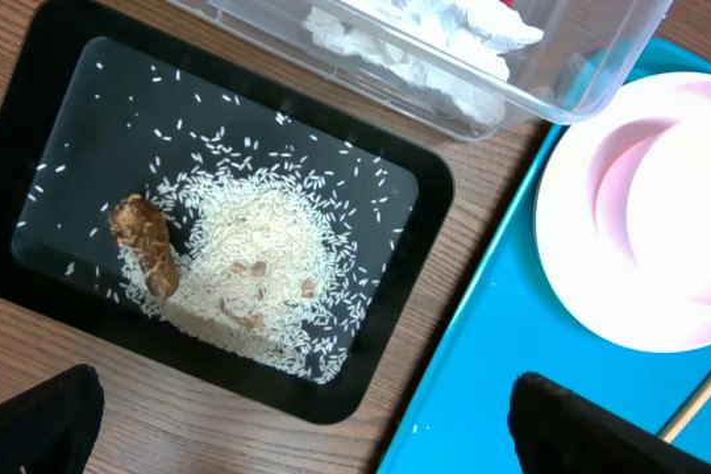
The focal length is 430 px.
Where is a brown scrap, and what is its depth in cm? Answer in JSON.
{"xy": [150, 244], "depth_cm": 26.7}
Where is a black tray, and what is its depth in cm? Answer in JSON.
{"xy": [5, 198], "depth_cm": 27.6}
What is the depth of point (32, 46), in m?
0.248
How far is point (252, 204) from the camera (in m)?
0.291
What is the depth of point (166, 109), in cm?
28.6
